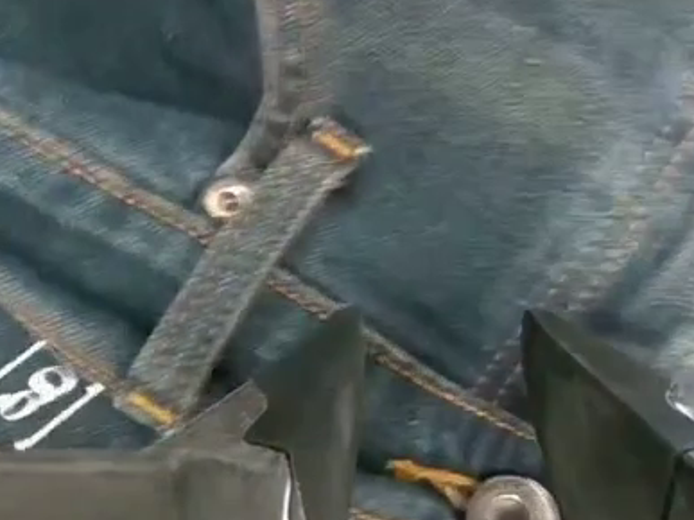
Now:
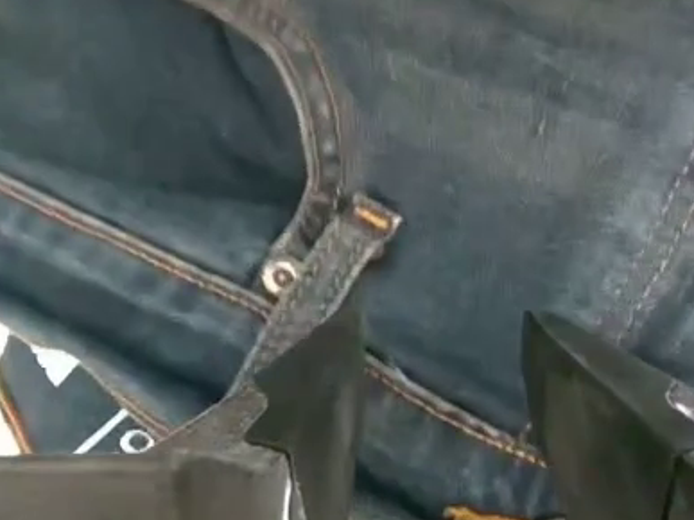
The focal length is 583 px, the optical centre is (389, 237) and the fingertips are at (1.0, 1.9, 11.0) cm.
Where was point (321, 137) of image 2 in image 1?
[284, 43]
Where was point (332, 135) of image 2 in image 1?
[297, 43]
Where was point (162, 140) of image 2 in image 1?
[94, 28]
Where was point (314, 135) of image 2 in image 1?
[276, 40]
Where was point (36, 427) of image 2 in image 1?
out of view
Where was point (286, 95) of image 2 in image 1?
out of view
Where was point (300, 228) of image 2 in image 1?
[252, 148]
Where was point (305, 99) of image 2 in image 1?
out of view
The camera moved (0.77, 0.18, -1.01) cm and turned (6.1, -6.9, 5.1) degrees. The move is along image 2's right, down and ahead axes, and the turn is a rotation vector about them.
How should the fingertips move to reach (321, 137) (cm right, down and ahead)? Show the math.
Match in image 1: (284, 43)
Lens distortion: small
Without the rotation = (284, 43) rotated by (-6.1, 6.9, -5.1) degrees = (344, 119)
Disparity in x = 344 - 321 = 23 px
Pixels from centre = 344 - 389 = -45 px
Depth = (focal length * move right - pixels from centre * move ahead) / disparity = (583 * 0.77 - (-45) * (-1.01)) / 23 = (448.91 - 45.45) / 23 = 403.46 / 23 = 17.5 cm
Right of the camera = (x - centre x) * depth / focal length = (321 - 389) * 17.5 / 583 = -2.0 cm
Down from the camera = (y - centre y) * depth / focal length = (137 - 237) * 17.5 / 583 = -3.0 cm
Offset = (right, down, depth) - fingertips = (-2.0, -3.0, 17.5) - (1.0, 1.9, 11.0) = (-3.0, -4.9, 6.5) cm
Is that point where the fingertips would close? no
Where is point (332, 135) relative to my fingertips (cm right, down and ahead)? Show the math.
Match in image 1: (297, 43)
Lens distortion: small
Without the rotation = (297, 43) rotated by (-6.1, 6.9, -5.1) degrees = (356, 117)
Disparity in x = 356 - 332 = 24 px
Pixels from centre = 356 - 389 = -33 px
Depth = (focal length * move right - pixels from centre * move ahead) / disparity = (583 * 0.77 - (-33) * (-1.01)) / 24 = (448.91 - 33.33) / 24 = 415.58 / 24 = 17.3 cm
Right of the camera = (x - centre x) * depth / focal length = (332 - 389) * 17.3 / 583 = -1.7 cm
Down from the camera = (y - centre y) * depth / focal length = (135 - 237) * 17.3 / 583 = -3.0 cm
Offset = (right, down, depth) - fingertips = (-1.7, -3.0, 17.3) - (1.0, 1.9, 11.0) = (-2.7, -4.9, 6.3) cm
Is that point where the fingertips would close? no
